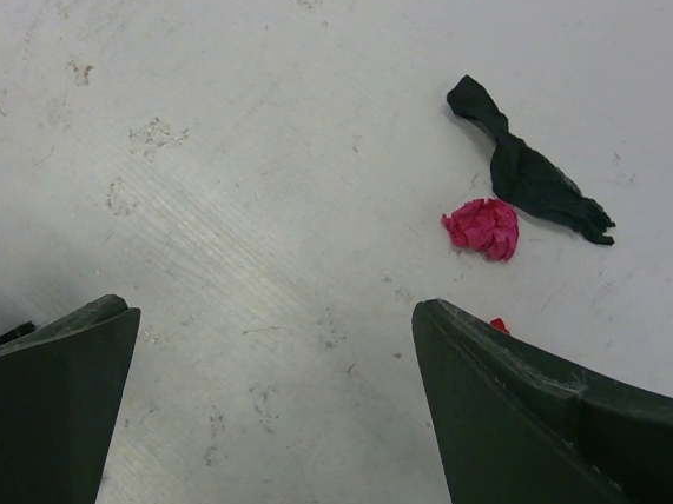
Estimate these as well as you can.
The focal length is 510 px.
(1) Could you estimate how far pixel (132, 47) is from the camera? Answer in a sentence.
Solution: The depth is 0.33 metres.
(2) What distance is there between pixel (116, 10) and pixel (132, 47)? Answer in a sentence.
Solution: I'd say 0.03 metres.
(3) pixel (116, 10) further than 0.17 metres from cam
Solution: Yes.
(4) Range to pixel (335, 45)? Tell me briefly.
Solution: Looks like 0.35 metres.
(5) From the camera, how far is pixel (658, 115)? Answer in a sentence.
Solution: The depth is 0.37 metres.
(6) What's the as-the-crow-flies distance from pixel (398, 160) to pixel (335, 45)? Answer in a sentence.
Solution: My estimate is 0.09 metres.
